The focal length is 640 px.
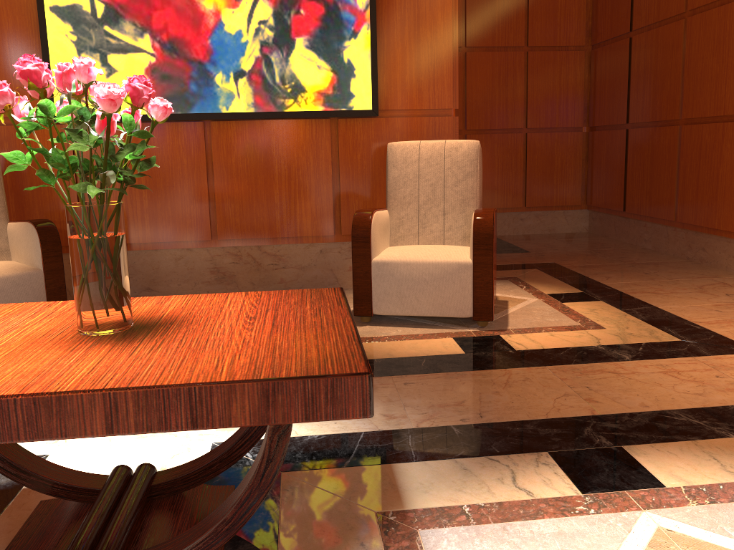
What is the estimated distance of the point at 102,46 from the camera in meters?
3.79

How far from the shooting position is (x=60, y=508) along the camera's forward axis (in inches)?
65.4

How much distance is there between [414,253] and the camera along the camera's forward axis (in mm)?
3350

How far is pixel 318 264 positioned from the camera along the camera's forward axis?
13.9 feet

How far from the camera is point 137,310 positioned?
5.29 feet

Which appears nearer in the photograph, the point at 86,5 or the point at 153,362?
the point at 153,362

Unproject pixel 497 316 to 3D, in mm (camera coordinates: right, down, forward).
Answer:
(718, 366, 3486)

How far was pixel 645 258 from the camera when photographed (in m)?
5.11

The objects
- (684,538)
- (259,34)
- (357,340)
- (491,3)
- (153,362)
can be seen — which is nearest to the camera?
(153,362)

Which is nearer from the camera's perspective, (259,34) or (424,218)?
(424,218)

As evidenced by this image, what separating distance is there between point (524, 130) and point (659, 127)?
58.1 inches

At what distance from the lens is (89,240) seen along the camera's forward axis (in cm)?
135

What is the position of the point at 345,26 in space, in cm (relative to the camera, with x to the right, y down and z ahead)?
(-13, -138, 392)

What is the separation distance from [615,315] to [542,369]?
101 centimetres

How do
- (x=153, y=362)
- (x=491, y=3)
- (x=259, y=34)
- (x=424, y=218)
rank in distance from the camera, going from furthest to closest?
(x=491, y=3), (x=259, y=34), (x=424, y=218), (x=153, y=362)

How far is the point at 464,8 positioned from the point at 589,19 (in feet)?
4.22

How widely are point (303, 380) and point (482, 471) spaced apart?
0.94m

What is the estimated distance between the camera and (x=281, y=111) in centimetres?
395

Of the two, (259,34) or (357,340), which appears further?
(259,34)

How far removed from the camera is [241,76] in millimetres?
3899

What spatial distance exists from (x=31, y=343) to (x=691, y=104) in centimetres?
485

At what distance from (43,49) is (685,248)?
4758mm

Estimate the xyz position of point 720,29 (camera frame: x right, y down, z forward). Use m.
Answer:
(2.47, -1.54, 4.44)
